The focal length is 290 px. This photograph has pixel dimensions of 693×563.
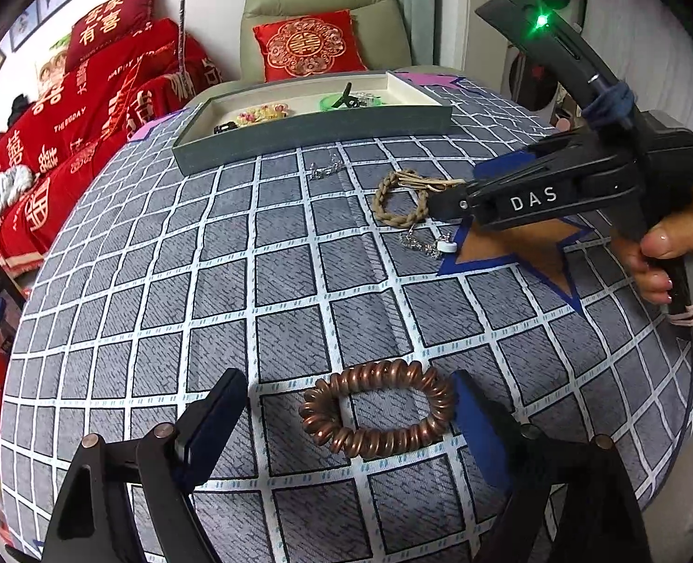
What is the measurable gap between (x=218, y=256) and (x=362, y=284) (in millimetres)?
94

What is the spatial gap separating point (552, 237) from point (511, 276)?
66 millimetres

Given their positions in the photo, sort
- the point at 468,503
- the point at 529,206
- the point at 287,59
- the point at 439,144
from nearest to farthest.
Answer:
the point at 468,503 < the point at 529,206 < the point at 439,144 < the point at 287,59

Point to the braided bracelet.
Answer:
(400, 200)

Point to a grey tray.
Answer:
(314,128)

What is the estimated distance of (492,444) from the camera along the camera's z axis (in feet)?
0.21

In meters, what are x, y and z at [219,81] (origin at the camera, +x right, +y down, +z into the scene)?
(-0.702, -1.130, 1.201)

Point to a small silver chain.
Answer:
(426, 245)

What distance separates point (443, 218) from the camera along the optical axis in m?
0.18

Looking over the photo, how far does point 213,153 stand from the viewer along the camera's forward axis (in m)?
0.24

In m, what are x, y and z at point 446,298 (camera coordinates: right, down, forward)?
(0.053, 0.009, 0.145)

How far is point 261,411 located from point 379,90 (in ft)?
1.56

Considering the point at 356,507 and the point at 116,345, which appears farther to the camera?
the point at 116,345

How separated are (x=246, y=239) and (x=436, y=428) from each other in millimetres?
155

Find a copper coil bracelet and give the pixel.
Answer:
(376,409)

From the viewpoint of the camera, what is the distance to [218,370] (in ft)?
0.41

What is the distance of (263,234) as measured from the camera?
0.18 m

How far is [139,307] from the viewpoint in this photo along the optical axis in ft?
0.49

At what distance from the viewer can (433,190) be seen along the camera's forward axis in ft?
0.66

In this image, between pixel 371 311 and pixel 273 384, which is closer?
pixel 273 384

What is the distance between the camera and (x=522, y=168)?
112mm
